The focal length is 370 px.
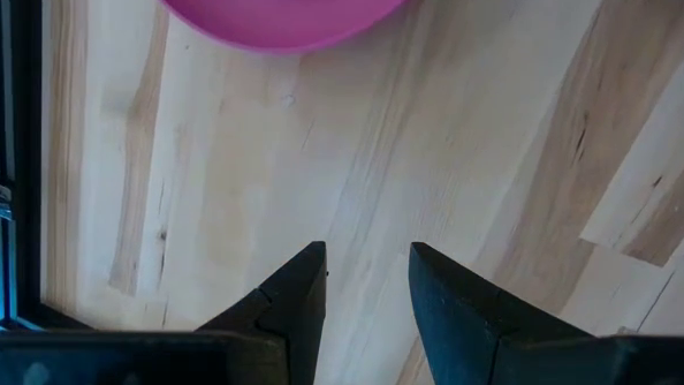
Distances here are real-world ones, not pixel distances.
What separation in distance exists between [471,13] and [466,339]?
0.172m

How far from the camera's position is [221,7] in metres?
0.202

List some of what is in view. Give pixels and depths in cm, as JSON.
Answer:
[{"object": "magenta plate", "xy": [279, 12], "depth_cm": 19.9}]

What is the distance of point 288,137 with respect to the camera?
229 mm

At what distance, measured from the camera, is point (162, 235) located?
0.273 meters

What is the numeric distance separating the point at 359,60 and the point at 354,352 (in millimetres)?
193

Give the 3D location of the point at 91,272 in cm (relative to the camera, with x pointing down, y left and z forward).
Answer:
(6.6, 20.6, 30.1)

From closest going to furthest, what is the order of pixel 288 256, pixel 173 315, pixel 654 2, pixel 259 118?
pixel 654 2 → pixel 259 118 → pixel 288 256 → pixel 173 315

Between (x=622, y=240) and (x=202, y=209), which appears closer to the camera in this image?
(x=622, y=240)

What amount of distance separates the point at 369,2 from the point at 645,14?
127mm

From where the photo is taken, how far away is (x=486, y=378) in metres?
0.063

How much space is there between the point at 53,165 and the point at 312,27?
0.761ft

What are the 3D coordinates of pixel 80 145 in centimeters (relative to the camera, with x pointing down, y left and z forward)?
(-3.4, 19.2, 26.8)

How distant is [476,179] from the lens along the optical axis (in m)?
0.210

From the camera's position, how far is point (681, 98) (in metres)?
0.177

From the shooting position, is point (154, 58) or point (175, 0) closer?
point (175, 0)

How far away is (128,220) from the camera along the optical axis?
27.7 cm

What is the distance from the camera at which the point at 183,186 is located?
0.843 feet
